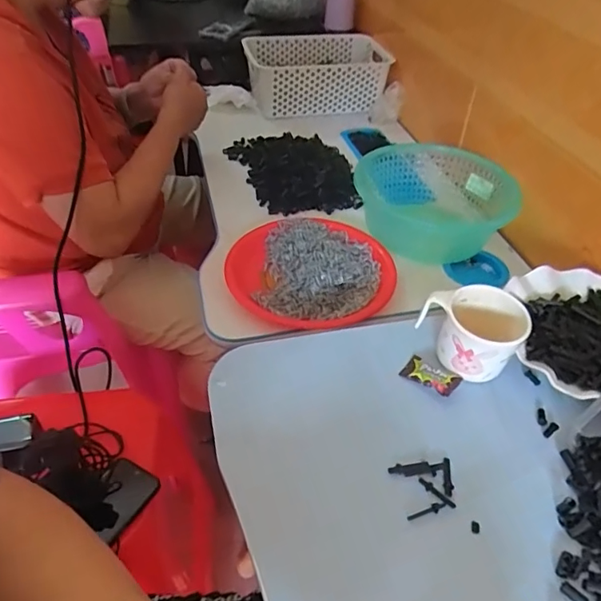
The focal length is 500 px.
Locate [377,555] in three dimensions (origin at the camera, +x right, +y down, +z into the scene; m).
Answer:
(0.060, 0.199, 0.389)

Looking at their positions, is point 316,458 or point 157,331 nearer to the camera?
point 316,458

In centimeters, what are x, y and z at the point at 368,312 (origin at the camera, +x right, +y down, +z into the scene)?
(8.7, 1.5, 63.8)

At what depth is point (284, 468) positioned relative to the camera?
0.436 m

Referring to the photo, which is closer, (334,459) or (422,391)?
(334,459)

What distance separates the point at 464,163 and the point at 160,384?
0.715 metres

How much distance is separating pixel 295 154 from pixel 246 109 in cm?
30.3

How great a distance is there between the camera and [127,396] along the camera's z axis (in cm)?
80.1

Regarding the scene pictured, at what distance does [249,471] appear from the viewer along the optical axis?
0.433 meters

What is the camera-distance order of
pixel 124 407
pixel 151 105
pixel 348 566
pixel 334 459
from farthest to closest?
pixel 151 105, pixel 124 407, pixel 334 459, pixel 348 566

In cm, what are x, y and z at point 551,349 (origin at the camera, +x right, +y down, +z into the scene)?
(25.2, 5.0, 50.2)

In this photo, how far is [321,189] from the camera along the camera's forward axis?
2.778ft

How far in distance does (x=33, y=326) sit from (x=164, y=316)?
29.0 cm

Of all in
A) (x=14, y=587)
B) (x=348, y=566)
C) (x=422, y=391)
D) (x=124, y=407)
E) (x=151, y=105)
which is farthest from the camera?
(x=151, y=105)

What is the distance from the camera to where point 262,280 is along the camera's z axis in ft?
2.333

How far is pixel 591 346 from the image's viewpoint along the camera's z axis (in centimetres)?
49.9

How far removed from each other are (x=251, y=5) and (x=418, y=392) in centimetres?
118.3

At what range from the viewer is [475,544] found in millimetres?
390

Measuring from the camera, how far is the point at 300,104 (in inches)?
43.56

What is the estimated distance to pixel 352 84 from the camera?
42.42 inches

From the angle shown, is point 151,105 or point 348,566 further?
point 151,105

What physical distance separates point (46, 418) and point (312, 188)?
56.5 centimetres

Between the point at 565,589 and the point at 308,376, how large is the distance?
26.4 centimetres
